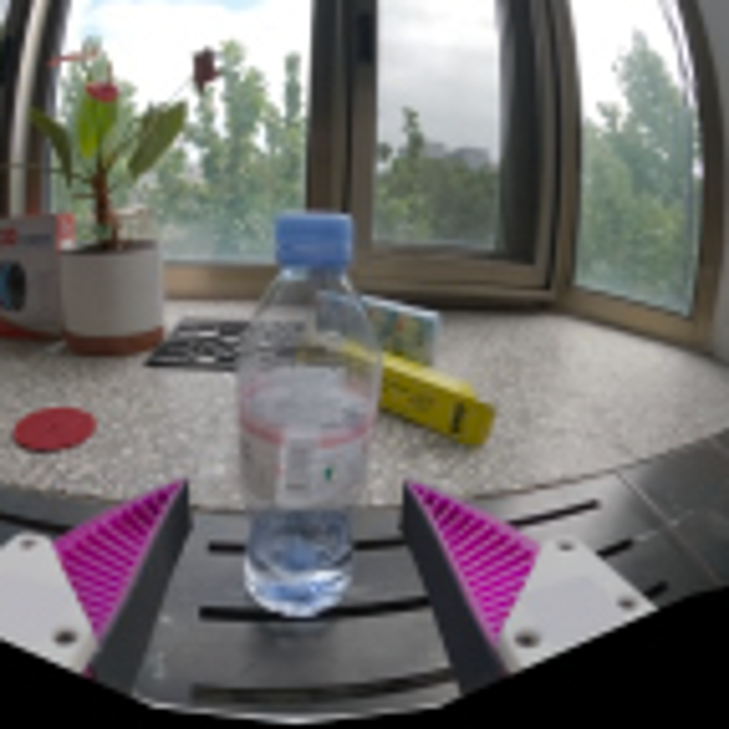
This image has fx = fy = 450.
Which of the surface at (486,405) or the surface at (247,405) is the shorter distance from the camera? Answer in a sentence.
The surface at (247,405) is in front.
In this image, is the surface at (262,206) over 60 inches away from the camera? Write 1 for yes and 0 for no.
0
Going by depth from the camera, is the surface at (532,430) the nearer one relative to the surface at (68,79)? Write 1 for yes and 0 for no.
1
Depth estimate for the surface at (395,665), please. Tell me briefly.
Maybe 7.9 inches.
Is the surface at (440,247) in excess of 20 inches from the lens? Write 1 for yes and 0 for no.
1
